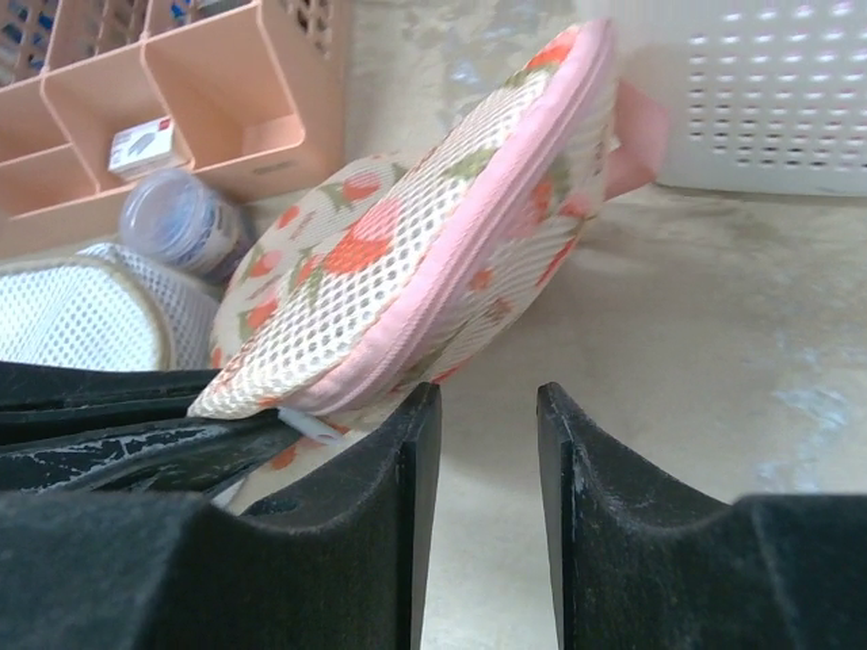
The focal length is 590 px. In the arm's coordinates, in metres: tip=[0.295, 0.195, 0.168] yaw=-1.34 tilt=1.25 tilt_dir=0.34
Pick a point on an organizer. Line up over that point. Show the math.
Organizer: at (71, 87)
Spot straight below the gripper: (488, 394)
Error right in the picture: about -0.302 m
Error up in the picture: about 0.235 m
Picture right, in the arm's axes = (cos(yaw), sin(yaw)) = (cos(-1.34), sin(-1.34)) = (0.229, -0.973)
Picture up, in the arm's axes = (-sin(yaw), cos(yaw)) = (0.973, 0.229)
Move = error right * picture right + error up * picture up = -0.302 * (0.229, -0.973) + 0.235 * (0.973, 0.229) = (0.159, 0.348) m
Target = tip + move = (0.295, 0.195) + (0.159, 0.348) = (0.454, 0.543) m
Length of the move = sqrt(0.159^2 + 0.348^2) = 0.383 m
Lined up before moving (within 0.02 m)? 0.383 >= 0.02, so no
